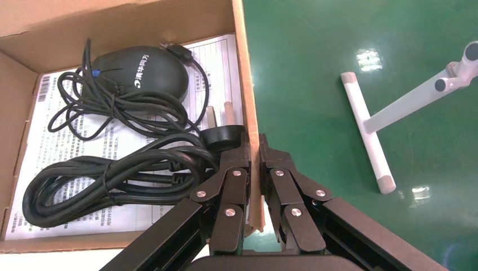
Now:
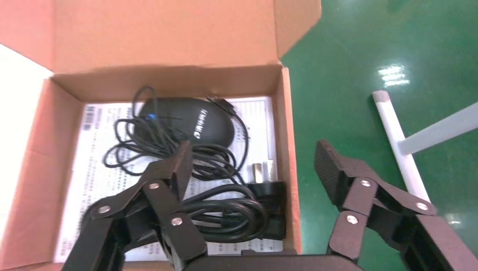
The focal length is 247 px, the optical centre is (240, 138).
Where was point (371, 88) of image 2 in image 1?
[339, 70]
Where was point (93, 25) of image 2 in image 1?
out of view
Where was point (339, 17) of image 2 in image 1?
out of view
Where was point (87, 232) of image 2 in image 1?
on the gripper
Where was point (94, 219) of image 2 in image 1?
on the gripper
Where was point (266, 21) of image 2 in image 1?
out of view
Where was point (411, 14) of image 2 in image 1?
out of view
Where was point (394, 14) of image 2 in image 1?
out of view
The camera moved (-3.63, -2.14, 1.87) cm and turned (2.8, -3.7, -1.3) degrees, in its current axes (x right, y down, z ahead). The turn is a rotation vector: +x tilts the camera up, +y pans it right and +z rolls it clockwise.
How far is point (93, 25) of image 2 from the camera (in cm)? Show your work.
Match in image 1: out of view, so can't triangulate
Estimated depth ≈ 23.2 cm
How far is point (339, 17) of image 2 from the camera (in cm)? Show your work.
Match in image 1: out of view, so can't triangulate
Estimated depth ≈ 100.7 cm
